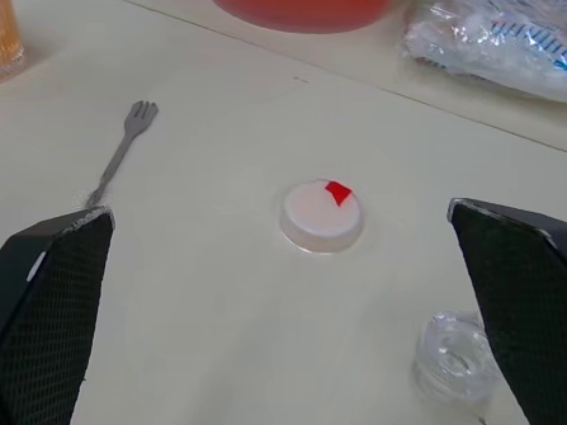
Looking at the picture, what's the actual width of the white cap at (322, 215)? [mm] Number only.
39
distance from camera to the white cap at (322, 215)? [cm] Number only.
22.9
